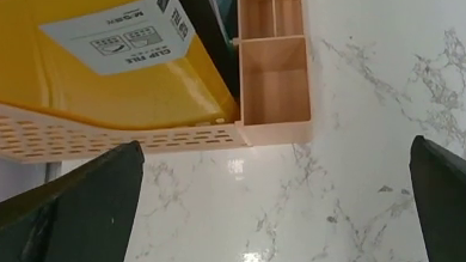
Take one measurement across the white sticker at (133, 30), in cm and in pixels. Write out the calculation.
Actual span ≈ 6.2 cm
Endpoints: (78, 58), (181, 7)
Span in the image = √((181 − 78)² + (58 − 7)²) = 115 px
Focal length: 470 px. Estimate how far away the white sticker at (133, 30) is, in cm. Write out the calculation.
Distance = focal length × actual span / span in the image = 470 × 6.2 / 115 = 25.3 cm
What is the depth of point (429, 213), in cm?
13.0
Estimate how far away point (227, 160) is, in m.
0.495
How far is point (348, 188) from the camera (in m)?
0.479
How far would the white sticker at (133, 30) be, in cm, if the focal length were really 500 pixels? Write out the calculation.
Distance = focal length × actual span / span in the image = 500 × 6.2 / 115 = 27.0 cm
